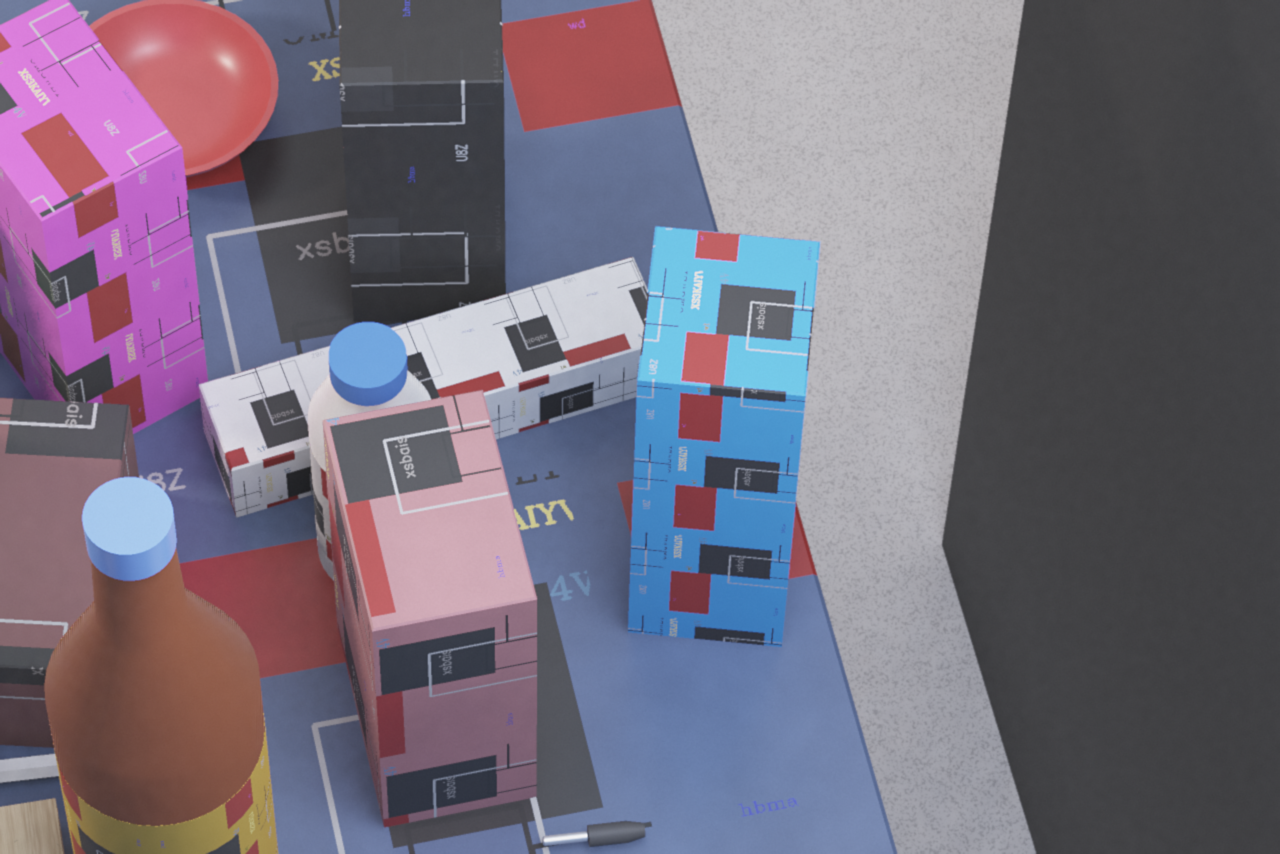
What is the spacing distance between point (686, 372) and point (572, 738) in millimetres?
201

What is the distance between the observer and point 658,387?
1.67 meters

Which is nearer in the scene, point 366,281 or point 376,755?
point 376,755

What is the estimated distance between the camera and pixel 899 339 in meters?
2.77

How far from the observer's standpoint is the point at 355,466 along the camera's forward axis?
66.11 inches

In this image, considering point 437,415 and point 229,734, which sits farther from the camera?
point 437,415

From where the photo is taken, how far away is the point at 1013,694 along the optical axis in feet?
8.43

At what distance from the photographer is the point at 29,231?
5.704 feet

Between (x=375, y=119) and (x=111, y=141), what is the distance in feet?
0.36

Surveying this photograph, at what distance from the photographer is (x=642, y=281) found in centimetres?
187.1

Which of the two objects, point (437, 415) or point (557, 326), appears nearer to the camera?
point (437, 415)

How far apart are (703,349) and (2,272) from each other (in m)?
0.32

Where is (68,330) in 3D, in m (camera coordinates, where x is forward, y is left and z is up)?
(1.781, 0.226, 0.038)

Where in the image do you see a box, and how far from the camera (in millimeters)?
(719, 434), 1691 millimeters

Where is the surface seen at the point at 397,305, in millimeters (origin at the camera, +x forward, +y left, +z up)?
(1892, 102, 51)

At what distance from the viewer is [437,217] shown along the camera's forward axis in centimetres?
183.9

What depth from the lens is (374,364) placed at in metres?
1.72

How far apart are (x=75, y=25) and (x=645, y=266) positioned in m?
0.29
